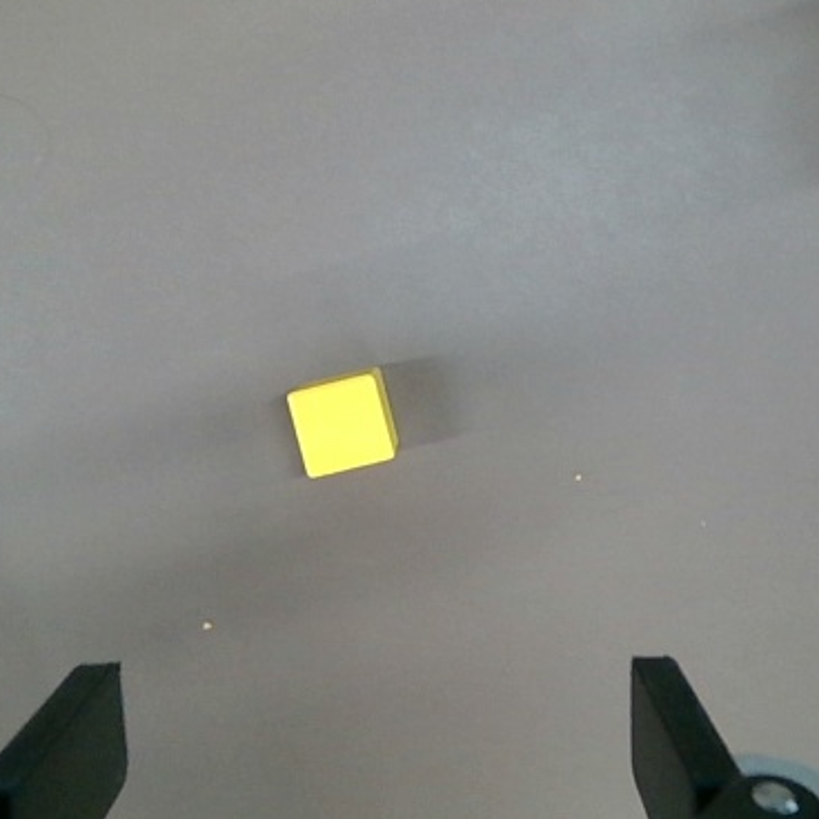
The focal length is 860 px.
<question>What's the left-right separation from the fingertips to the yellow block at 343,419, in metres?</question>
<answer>left by 0.036</answer>
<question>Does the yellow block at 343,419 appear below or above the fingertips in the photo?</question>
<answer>Above</answer>
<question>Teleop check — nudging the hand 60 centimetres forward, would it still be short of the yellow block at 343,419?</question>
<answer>No</answer>
